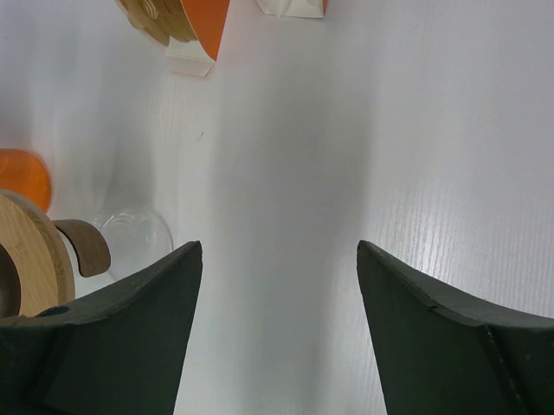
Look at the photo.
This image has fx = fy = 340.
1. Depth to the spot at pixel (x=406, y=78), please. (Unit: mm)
approximately 271 mm
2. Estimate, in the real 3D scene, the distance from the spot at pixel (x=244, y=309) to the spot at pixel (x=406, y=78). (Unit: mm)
approximately 242 mm
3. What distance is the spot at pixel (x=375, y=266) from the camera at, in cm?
approximately 12.1 cm
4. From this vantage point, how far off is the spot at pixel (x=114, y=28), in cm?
approximately 33.2 cm
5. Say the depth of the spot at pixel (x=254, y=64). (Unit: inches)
approximately 11.8 in
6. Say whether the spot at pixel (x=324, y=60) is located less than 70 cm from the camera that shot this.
yep
